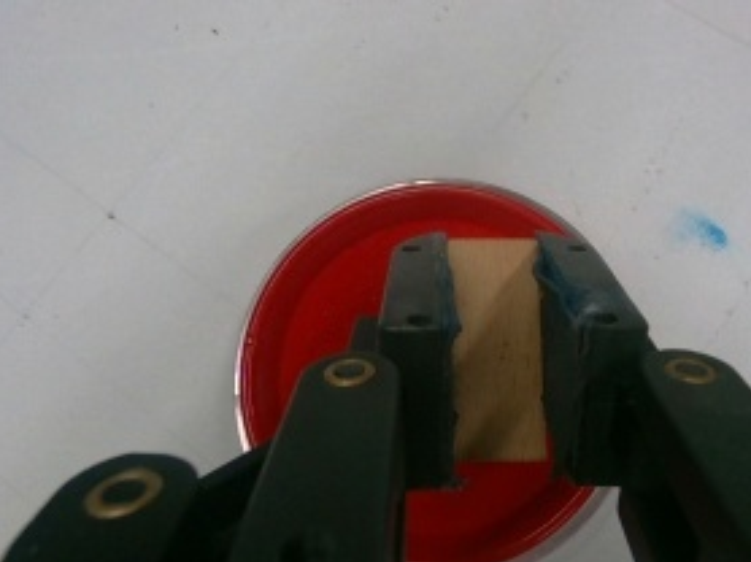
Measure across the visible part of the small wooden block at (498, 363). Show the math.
Actual size ≈ 3.9 cm
Endpoints: (495, 237), (501, 459)
Size in the image = √((501 − 495)² + (459 − 237)²) = 222 px
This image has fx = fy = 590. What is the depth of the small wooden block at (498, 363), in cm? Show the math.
Distance = focal length × actual size / size in the image = 590 × 3.9 / 222 = 10.4 cm
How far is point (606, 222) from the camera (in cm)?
13.3
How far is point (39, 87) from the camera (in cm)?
14.9
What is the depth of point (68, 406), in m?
0.131
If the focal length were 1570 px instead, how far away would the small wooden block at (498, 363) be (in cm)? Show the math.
Distance = focal length × actual size / size in the image = 1570 × 3.9 / 222 = 27.6 cm
